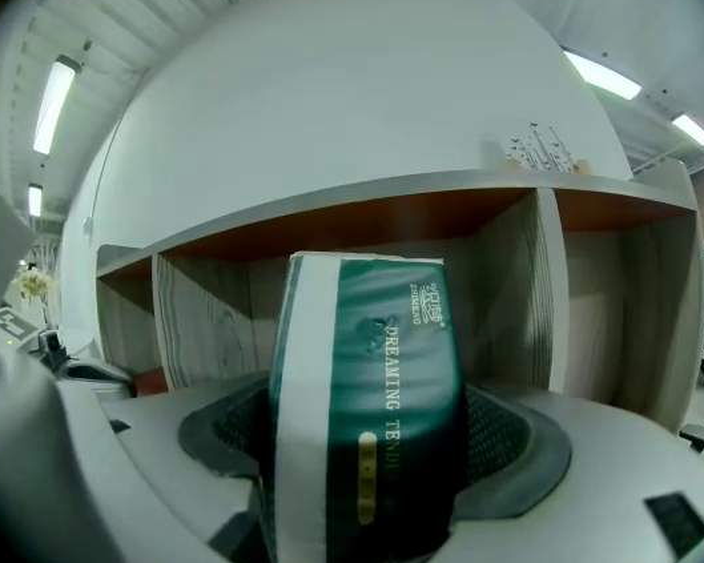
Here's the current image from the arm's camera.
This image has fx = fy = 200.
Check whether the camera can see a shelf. yes
